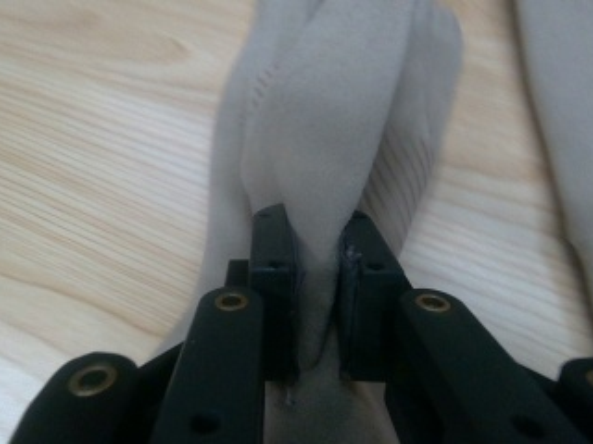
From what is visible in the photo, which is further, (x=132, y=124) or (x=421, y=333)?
(x=132, y=124)

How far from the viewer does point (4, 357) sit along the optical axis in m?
0.110

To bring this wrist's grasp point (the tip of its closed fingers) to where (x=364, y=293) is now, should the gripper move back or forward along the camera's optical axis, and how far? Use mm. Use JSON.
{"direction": "back", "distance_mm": 35}

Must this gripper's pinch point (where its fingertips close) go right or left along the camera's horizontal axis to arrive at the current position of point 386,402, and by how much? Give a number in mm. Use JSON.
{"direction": "right", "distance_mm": 17}

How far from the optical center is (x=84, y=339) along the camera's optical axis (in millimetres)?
113

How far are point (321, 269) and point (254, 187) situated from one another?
30mm

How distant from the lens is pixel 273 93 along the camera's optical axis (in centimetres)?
11.6

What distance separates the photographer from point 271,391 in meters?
0.086

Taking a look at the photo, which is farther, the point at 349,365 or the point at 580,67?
the point at 580,67

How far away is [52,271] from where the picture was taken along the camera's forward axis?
11.9cm

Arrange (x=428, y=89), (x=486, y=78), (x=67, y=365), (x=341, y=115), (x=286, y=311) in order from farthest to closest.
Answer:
(x=486, y=78)
(x=428, y=89)
(x=341, y=115)
(x=286, y=311)
(x=67, y=365)

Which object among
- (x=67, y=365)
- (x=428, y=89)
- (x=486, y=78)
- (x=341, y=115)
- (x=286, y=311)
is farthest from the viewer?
(x=486, y=78)

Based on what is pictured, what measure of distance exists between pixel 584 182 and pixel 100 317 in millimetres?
138

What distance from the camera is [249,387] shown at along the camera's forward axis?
54 mm

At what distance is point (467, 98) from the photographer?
0.145m

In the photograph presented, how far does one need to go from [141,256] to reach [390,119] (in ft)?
0.275

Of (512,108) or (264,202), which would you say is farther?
(512,108)

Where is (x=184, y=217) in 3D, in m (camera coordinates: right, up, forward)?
(-0.036, 0.001, 0.127)

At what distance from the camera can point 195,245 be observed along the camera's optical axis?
4.70 inches

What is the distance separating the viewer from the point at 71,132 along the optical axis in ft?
0.451

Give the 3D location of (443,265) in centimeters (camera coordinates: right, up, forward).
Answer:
(4.4, -1.3, 12.3)

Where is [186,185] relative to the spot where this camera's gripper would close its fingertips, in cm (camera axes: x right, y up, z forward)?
(-3.7, 2.0, 1.8)

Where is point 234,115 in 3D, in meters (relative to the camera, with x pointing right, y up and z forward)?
(-0.020, 0.034, 0.129)

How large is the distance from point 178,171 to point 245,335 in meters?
0.084

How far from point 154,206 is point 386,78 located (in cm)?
8.0

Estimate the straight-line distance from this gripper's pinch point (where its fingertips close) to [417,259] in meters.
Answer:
0.037

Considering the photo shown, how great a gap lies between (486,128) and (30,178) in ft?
0.513
